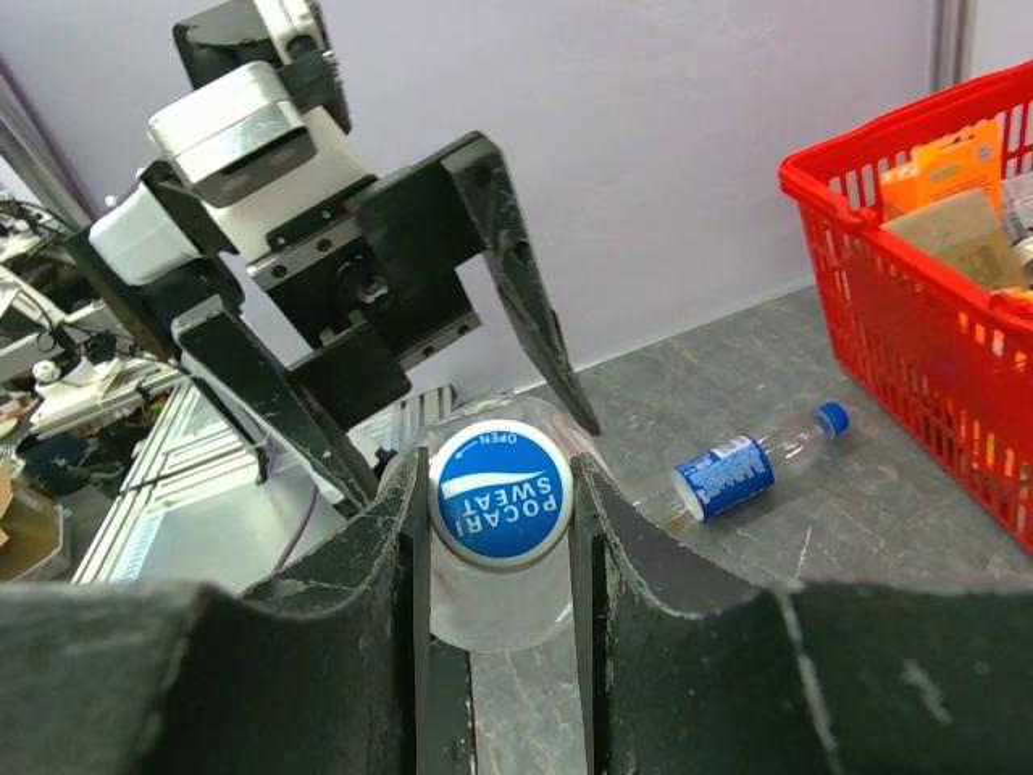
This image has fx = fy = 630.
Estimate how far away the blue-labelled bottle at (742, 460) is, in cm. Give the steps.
True size ≈ 5.5 cm
Edges: (732, 439), (759, 493)
Apparent size = √((759 - 732)² + (493 - 439)²) = 60 px
Depth = focal length · true size / apparent size = 630 · 5.5 / 60 = 57.8 cm
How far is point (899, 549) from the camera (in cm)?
52.2
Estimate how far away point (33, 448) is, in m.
2.62
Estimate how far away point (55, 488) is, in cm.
262.0
